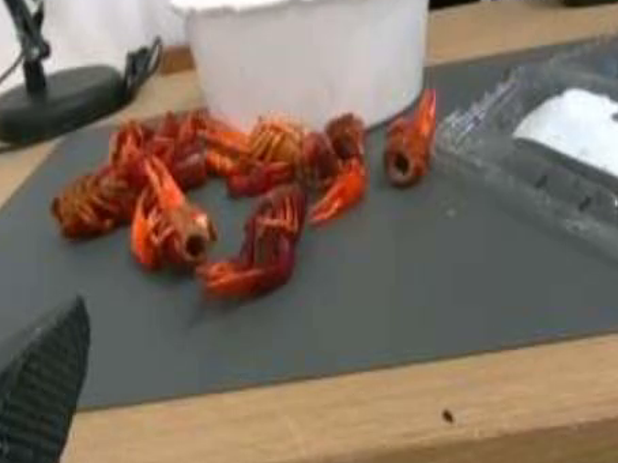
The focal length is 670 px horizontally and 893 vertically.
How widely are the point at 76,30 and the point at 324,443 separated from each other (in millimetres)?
727

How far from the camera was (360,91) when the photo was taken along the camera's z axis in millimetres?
501

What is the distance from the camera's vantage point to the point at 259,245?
360mm

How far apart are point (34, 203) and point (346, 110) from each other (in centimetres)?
25.2

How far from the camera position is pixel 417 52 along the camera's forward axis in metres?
0.54

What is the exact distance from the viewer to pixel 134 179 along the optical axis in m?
0.47

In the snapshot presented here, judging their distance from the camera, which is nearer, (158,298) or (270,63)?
(158,298)

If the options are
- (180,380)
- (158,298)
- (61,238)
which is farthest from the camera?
(61,238)

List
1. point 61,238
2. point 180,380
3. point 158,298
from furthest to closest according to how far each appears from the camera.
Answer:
point 61,238
point 158,298
point 180,380

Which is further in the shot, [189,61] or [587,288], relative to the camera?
[189,61]

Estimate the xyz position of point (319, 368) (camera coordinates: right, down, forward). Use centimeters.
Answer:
(0.4, 4.5, 29.4)

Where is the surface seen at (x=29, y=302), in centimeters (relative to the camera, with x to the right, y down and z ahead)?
(-16.4, 3.2, 38.8)

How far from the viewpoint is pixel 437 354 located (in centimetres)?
28.6

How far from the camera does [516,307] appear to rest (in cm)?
30.4

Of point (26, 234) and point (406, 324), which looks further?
point (26, 234)

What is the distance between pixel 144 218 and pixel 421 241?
0.17 metres

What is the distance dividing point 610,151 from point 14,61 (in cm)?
77.0

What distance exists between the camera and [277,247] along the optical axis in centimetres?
36.4

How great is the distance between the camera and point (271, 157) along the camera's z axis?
469 millimetres

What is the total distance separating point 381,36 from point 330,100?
2.03 inches

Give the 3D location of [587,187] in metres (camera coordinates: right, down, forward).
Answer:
(0.149, -0.018, 0.358)

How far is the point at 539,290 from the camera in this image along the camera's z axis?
0.31m

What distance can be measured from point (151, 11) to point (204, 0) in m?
0.25
